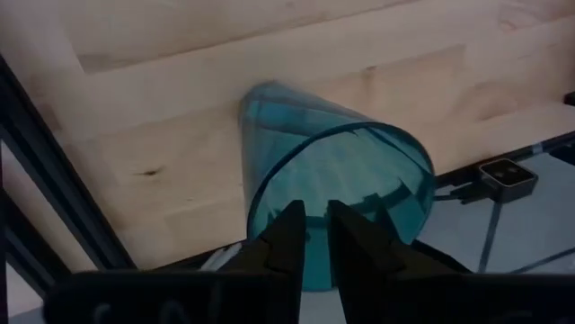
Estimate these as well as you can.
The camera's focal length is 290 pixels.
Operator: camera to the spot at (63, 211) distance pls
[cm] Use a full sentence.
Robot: The camera sees the spot at (63, 211) at a depth of 24.2 centimetres.
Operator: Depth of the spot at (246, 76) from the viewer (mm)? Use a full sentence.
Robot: The spot at (246, 76) lies at roughly 248 millimetres from the camera.
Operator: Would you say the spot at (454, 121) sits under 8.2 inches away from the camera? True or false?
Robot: False
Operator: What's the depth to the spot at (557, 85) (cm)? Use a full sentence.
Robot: The spot at (557, 85) sits 34.5 centimetres from the camera.
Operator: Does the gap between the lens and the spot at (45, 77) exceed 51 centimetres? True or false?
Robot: False
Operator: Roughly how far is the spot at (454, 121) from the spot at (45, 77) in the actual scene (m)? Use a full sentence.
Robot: The spot at (45, 77) lies at a distance from the spot at (454, 121) of about 0.386 metres.
